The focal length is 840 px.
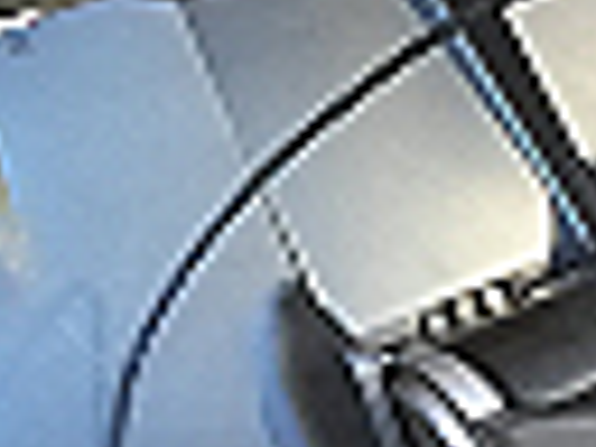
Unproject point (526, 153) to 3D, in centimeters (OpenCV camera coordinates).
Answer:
(13.9, -4.3, 52.0)

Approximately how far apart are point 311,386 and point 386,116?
0.601ft

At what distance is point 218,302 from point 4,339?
104 millimetres

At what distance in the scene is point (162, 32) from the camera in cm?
45.2

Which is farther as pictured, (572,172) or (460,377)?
(572,172)

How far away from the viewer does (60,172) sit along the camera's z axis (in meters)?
0.415

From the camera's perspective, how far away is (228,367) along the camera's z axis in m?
0.408

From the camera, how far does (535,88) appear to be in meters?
0.511

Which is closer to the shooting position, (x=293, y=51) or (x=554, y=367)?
(x=554, y=367)

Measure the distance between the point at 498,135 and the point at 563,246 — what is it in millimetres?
78

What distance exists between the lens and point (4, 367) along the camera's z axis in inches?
14.99

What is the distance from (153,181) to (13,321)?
0.323ft

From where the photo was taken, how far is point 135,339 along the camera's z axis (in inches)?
15.73

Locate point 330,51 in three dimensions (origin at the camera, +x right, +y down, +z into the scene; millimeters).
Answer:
(20, -107, 521)

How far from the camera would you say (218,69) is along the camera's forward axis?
1.633ft

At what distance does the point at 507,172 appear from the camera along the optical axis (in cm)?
51.3

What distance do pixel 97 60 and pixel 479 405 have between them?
0.848ft

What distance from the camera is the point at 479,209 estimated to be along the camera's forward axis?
499mm

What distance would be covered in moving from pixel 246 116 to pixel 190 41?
0.191ft

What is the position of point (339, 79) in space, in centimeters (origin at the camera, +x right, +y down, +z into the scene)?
(2.5, -8.8, 51.4)

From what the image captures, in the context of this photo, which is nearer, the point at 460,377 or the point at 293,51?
the point at 460,377
